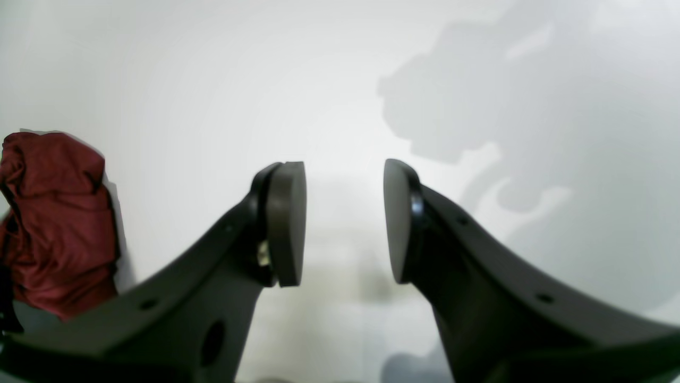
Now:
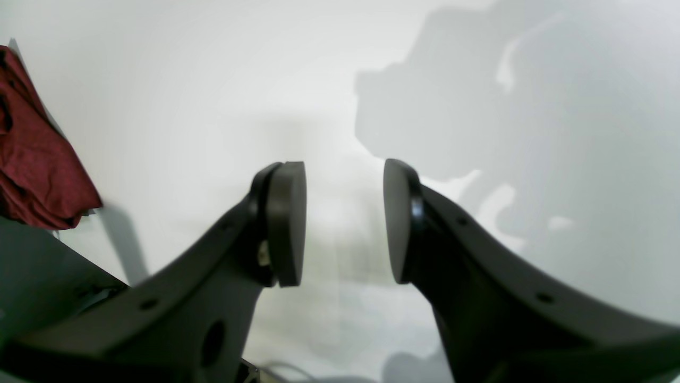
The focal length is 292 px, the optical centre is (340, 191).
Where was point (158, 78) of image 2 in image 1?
[151, 127]
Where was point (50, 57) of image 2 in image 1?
[62, 118]
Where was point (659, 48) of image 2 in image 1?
[468, 79]
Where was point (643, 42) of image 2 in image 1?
[459, 76]
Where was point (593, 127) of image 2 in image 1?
[445, 132]
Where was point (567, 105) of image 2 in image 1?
[426, 119]
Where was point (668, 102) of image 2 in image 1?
[482, 111]
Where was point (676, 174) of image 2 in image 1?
[501, 157]
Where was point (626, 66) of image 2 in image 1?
[453, 91]
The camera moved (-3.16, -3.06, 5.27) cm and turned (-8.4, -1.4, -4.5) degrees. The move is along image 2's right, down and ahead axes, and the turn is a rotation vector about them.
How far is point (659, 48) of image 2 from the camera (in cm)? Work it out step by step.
Same point in image 1: (468, 79)
Lens distortion: too large to triangulate
Depth by eye ≈ 10.3 cm
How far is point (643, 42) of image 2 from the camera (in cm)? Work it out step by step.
Same point in image 1: (459, 76)
Lens distortion: too large to triangulate
Depth by eye ≈ 10.5 cm
